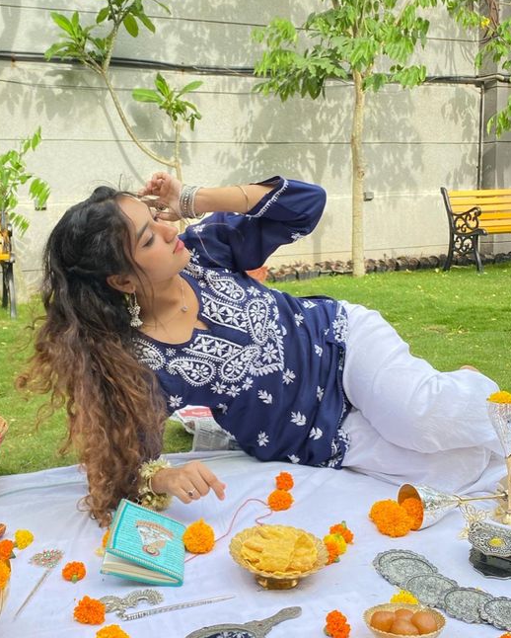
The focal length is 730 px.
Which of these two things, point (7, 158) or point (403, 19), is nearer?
point (7, 158)

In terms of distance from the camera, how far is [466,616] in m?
0.97

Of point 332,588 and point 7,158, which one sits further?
point 7,158

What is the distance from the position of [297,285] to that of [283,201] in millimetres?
363

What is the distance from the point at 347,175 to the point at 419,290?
0.32 m

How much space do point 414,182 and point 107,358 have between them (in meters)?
0.92

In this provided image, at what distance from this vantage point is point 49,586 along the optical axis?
1.16 metres

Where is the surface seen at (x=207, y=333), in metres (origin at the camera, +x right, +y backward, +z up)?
(-0.09, -1.38, -0.03)

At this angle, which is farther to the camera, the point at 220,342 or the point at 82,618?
the point at 220,342

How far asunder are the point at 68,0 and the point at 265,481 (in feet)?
3.53

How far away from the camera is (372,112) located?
1689 millimetres

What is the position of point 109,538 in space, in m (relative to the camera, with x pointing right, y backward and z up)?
(-0.23, -1.13, -0.34)

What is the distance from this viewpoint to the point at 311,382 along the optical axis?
4.95 feet

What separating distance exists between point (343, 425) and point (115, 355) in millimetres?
553

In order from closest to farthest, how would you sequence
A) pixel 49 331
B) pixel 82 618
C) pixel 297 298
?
pixel 82 618 < pixel 49 331 < pixel 297 298

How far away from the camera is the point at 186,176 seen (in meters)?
1.50

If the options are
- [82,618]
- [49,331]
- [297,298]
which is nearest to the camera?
[82,618]

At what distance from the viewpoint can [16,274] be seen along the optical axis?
136 cm

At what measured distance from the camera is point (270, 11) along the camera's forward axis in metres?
1.66

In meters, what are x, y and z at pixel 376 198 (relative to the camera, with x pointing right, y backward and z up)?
(0.28, -1.73, 0.28)

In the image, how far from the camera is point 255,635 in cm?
95

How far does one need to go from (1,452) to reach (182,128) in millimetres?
814

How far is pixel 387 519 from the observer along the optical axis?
126 centimetres
